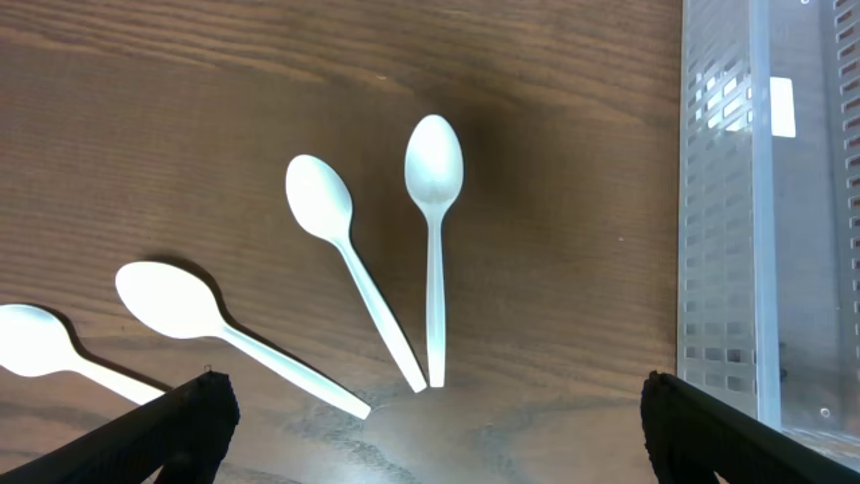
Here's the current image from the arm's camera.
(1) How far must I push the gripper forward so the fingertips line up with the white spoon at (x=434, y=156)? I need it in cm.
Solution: 20.5
